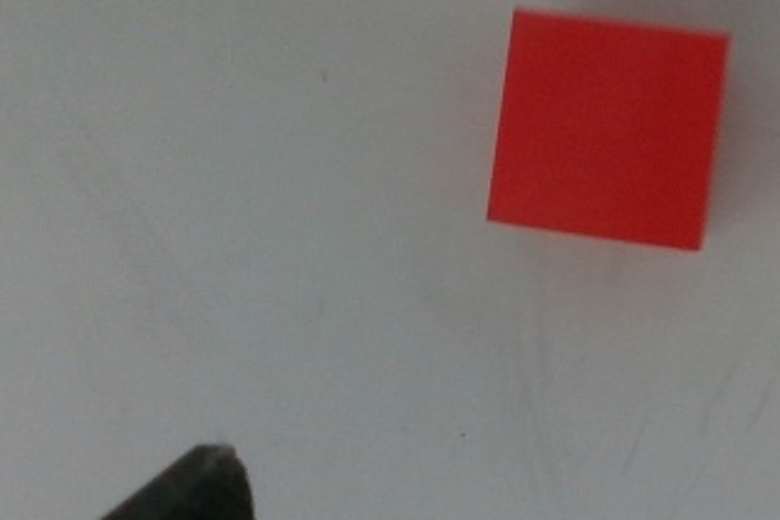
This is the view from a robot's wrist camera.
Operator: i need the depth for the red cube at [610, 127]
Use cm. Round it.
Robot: Maybe 25 centimetres.
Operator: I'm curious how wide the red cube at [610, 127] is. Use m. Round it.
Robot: About 0.05 metres across.
